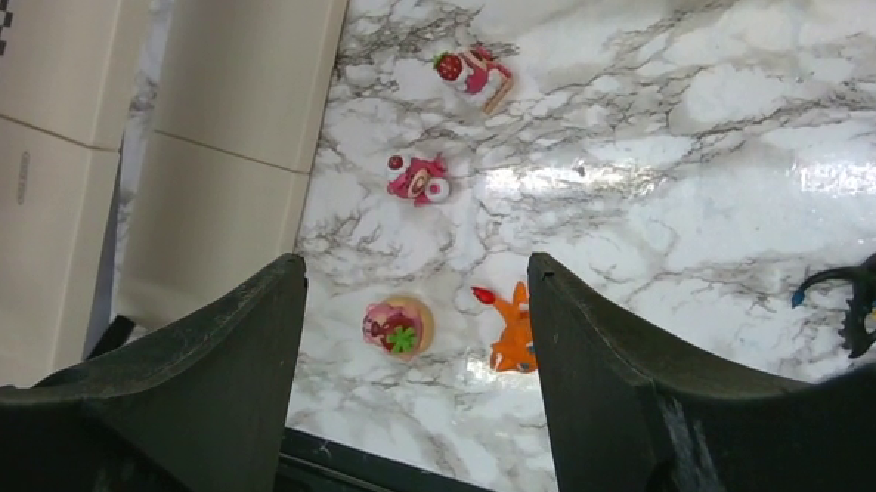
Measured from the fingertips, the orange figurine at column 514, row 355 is 30.4cm away.
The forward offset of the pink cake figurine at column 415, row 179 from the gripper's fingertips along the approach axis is 24.4cm.
